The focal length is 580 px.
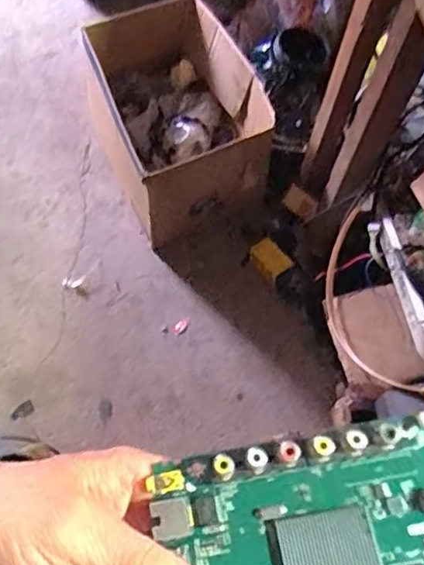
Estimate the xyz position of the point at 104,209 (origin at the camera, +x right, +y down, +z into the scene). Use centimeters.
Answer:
(-22.1, -15.0, 116.4)

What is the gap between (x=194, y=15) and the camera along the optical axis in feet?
3.57

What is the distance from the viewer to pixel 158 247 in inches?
44.23

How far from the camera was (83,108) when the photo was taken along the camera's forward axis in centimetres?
127.1

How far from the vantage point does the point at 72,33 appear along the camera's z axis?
4.701ft

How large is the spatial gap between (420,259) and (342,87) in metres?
0.29

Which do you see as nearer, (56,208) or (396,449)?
(396,449)

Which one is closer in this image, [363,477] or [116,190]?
[363,477]

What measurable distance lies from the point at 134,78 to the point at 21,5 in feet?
1.79

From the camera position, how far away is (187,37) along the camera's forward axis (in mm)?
1114

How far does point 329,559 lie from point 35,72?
134.8cm

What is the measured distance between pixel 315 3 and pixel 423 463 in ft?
3.77

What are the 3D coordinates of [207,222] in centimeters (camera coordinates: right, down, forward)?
(-0.9, -11.6, 109.3)

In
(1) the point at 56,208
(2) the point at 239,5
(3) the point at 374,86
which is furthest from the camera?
(2) the point at 239,5

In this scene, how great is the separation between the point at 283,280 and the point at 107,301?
1.092 feet

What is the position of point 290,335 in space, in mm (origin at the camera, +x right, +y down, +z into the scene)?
(144, 96, 1080)

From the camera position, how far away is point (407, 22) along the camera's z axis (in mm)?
665

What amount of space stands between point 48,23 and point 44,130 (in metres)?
0.39

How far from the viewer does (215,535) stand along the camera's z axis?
25.3 centimetres

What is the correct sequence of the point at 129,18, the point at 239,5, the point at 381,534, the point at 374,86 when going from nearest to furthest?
the point at 381,534, the point at 374,86, the point at 129,18, the point at 239,5

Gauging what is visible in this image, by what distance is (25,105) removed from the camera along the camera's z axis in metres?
1.28

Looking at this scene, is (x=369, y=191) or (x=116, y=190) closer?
(x=369, y=191)

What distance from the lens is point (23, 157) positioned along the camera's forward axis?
120.9cm
